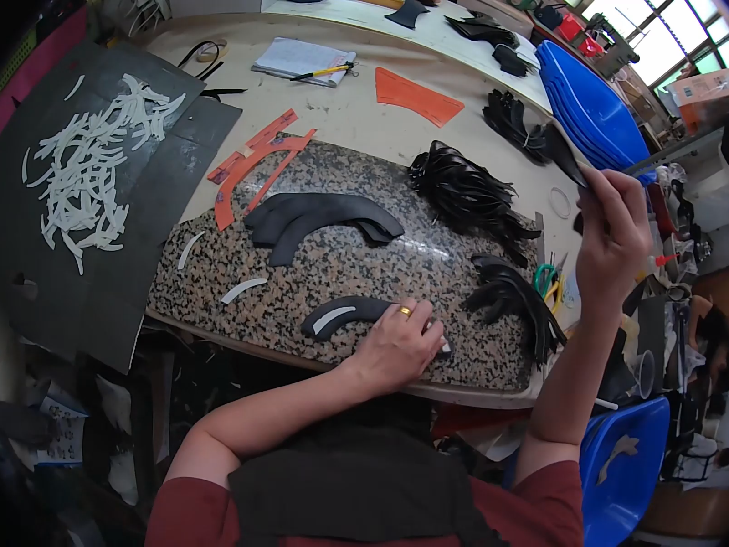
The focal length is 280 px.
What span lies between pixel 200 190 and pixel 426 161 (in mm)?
383

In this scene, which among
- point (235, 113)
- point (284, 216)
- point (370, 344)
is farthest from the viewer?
point (235, 113)

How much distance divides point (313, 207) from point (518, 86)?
1.963 feet

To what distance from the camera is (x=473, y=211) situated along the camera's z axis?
0.455m

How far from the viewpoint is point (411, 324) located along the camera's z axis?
33.1 centimetres

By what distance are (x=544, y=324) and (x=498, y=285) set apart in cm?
12.4

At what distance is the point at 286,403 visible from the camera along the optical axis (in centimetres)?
29.1

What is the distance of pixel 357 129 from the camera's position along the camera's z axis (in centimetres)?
48.4

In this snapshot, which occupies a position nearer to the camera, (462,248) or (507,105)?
(462,248)

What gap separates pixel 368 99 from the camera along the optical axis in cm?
50.8

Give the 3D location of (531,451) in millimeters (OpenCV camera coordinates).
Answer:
(215, 236, 264)

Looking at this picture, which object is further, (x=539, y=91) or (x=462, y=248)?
(x=539, y=91)

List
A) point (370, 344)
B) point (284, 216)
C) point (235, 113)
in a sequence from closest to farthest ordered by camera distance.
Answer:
point (370, 344) → point (284, 216) → point (235, 113)

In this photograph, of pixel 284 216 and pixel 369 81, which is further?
pixel 369 81

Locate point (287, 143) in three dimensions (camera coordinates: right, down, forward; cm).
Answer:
(-13.5, -22.2, 43.3)

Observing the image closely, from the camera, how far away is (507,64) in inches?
19.23

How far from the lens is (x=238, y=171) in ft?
1.340

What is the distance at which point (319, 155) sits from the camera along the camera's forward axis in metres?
0.440

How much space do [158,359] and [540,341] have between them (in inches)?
40.90

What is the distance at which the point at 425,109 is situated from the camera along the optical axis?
1.744 ft

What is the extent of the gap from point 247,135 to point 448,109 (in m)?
0.437

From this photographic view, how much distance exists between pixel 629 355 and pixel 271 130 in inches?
40.61

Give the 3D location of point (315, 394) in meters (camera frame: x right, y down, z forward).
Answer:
(-0.058, 0.138, 0.296)
